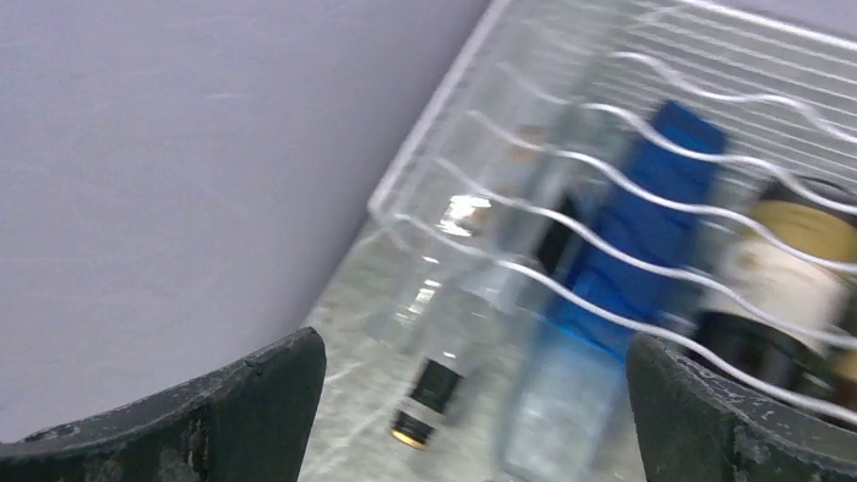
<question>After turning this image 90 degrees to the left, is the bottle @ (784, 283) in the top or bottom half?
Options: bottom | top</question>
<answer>top</answer>
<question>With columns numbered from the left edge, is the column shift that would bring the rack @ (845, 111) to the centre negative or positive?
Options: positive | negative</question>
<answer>negative</answer>
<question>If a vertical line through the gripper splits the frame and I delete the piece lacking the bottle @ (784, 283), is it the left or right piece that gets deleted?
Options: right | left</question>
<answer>left</answer>
